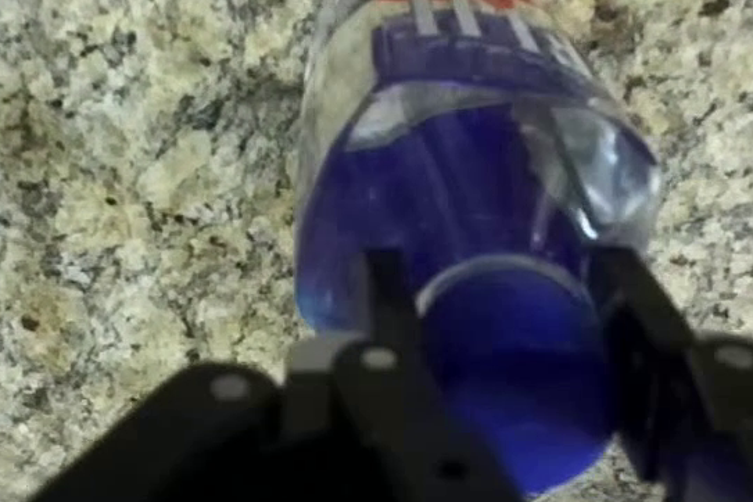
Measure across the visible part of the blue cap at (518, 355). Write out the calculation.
Physical size ≈ 3.4 cm
Edge pixels: (485, 271), (568, 480)
Size in the image = √((568 − 485)² + (480 − 271)²) = 225 px
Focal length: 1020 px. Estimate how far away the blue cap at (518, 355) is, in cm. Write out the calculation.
Distance = focal length × physical size / size in the image = 1020 × 3.4 / 225 = 15.4 cm
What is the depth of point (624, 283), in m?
0.153
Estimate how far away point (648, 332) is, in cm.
14.0
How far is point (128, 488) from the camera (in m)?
0.100
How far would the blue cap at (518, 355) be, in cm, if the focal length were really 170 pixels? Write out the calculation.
Distance = focal length × physical size / size in the image = 170 × 3.4 / 225 = 2.6 cm
